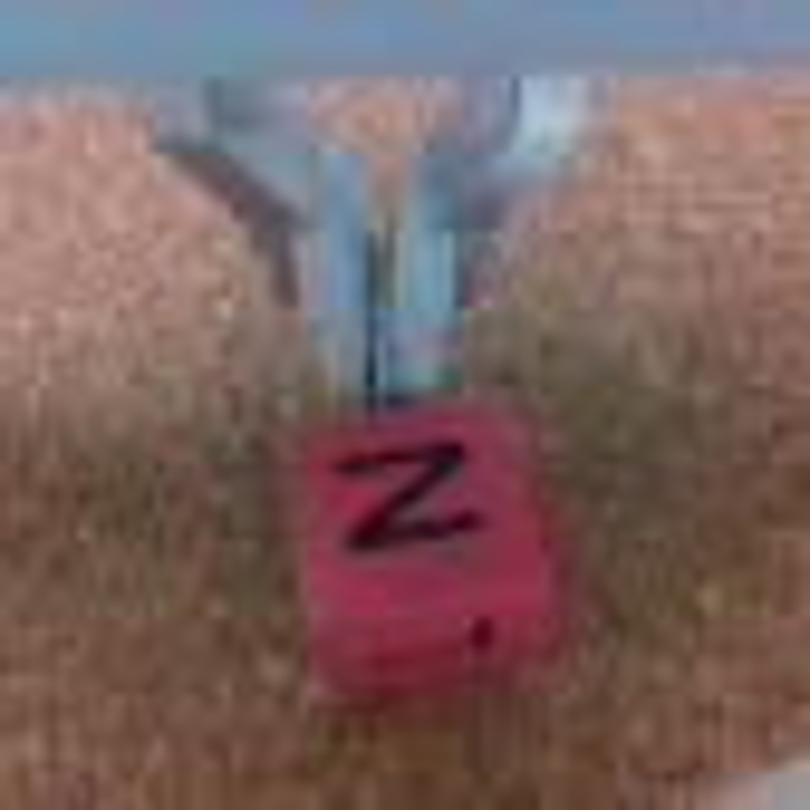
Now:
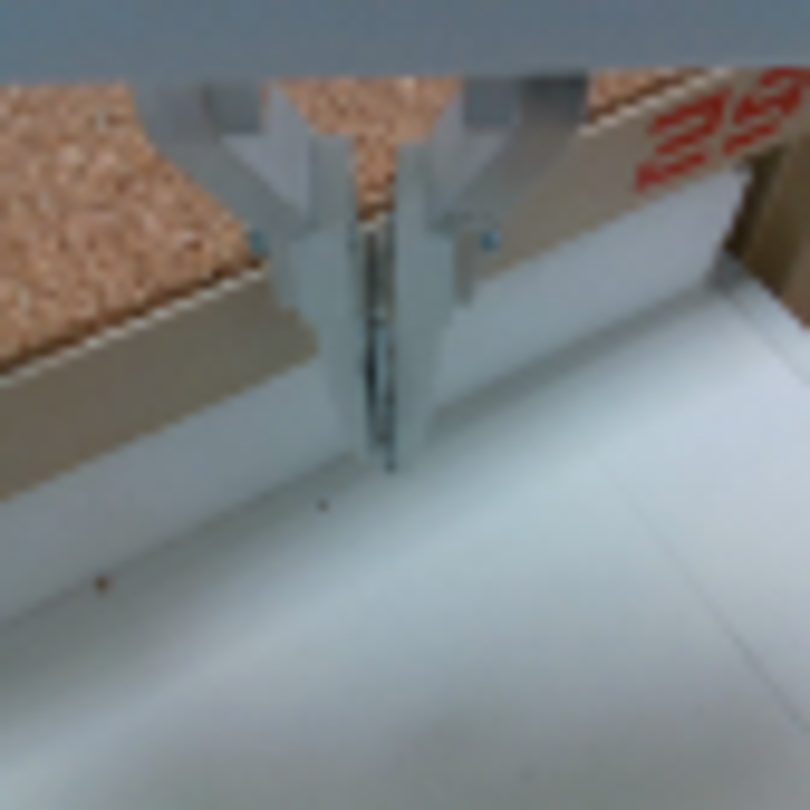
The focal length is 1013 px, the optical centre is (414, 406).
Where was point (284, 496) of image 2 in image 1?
out of view
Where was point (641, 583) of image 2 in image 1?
out of view
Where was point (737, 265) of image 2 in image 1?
out of view
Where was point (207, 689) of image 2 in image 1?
out of view
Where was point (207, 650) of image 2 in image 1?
out of view
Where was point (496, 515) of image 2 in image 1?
out of view
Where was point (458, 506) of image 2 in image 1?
out of view
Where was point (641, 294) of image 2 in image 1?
out of view
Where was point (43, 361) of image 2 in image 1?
out of view
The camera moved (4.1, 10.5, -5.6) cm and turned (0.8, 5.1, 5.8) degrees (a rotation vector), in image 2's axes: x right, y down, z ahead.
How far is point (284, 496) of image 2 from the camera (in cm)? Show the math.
Match in image 1: out of view, so can't triangulate
Depth ≈ 29.9 cm
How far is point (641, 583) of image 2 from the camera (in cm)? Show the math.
Match in image 1: out of view, so can't triangulate
Depth ≈ 28.1 cm
